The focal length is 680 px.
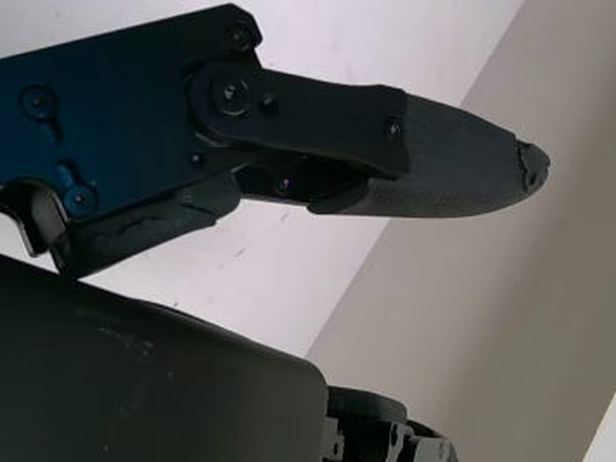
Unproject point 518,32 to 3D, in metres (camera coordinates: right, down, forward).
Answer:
(0.249, -0.237, 0.805)

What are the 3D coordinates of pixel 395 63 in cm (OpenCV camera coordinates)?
(7.2, -13.9, 55.9)

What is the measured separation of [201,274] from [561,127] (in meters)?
0.72

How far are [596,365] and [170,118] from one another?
2.970 ft

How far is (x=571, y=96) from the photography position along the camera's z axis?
99.7cm

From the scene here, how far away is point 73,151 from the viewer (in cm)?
7.7

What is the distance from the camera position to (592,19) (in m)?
0.98

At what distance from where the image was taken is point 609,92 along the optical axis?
3.298ft

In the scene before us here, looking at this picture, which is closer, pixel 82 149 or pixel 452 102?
pixel 82 149

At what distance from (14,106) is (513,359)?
918mm

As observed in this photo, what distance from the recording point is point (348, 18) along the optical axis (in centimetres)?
47.2

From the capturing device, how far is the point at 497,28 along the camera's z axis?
0.72 meters

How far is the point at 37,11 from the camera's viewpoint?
0.903 ft

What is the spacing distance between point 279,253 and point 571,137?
634 millimetres

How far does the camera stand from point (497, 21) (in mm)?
708

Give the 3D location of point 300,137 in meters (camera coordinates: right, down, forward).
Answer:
(-0.001, -0.013, 0.093)

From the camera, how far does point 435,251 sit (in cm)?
88.1

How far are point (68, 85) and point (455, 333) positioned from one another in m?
0.91

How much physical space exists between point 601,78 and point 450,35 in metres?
0.49
